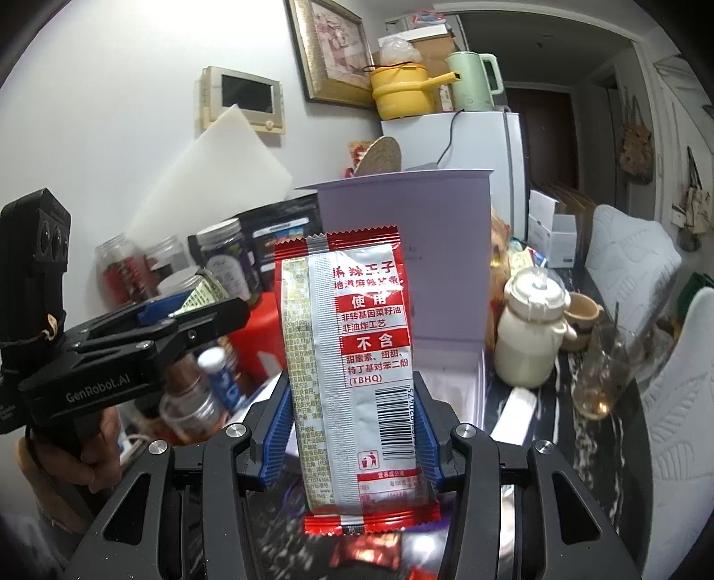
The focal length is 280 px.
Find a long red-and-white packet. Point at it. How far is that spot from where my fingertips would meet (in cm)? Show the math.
Where the fingertips would meet: at (353, 380), depth ≈ 12.9 cm
Long red-and-white packet: at (340, 287), depth ≈ 11.2 cm
Ahead = object depth − fingertip depth = 11.2 − 12.9 = -1.7 cm
Right of the fingertips ≈ -0.5 cm
Down from the fingertips ≈ -4.4 cm
Total distance = √(ahead² + right² + down²) = √((-1.7)² + (-0.5)² + (-4.4)²) = 4.7 cm
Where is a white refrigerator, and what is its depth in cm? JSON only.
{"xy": [487, 138], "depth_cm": 72.2}
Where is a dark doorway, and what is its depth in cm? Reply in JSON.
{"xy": [546, 111], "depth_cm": 212.2}
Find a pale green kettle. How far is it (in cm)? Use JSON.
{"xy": [474, 93], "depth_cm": 66.2}
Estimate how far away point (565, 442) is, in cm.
23.5
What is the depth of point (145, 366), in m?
0.08
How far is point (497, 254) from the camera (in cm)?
30.4
